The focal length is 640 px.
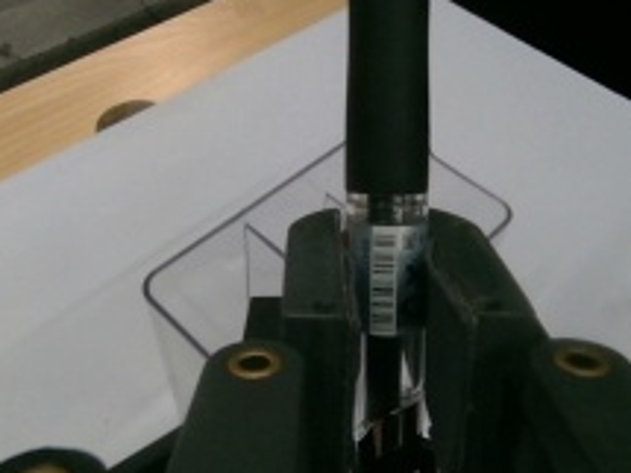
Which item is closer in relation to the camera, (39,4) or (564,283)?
(564,283)

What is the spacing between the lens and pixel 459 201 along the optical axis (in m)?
0.25

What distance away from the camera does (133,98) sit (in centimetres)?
43.0

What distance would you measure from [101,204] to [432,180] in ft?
0.60

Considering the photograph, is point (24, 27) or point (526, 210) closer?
point (526, 210)

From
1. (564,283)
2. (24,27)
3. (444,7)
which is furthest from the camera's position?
(24,27)

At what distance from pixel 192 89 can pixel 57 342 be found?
188 mm

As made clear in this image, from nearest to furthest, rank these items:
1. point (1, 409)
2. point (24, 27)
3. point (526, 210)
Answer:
1. point (1, 409)
2. point (526, 210)
3. point (24, 27)

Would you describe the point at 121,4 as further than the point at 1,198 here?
Yes

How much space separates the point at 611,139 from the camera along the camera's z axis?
40.3cm

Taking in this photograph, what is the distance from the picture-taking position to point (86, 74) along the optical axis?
44.3cm

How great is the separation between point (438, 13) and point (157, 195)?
26.8cm

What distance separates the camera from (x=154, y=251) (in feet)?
1.07

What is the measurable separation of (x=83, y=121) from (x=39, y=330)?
0.17 meters

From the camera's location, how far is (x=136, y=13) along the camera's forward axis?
1509 millimetres

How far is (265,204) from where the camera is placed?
218 mm

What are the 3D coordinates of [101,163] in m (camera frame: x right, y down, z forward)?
(-0.122, -0.042, 0.361)

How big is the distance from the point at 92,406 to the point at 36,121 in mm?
219

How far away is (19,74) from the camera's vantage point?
1342mm

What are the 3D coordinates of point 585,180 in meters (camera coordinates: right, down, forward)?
(0.160, -0.033, 0.378)

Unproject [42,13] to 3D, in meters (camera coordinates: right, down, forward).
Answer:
(-0.646, -0.528, 1.489)

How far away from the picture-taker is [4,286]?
0.31 meters

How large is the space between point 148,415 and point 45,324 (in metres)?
0.07
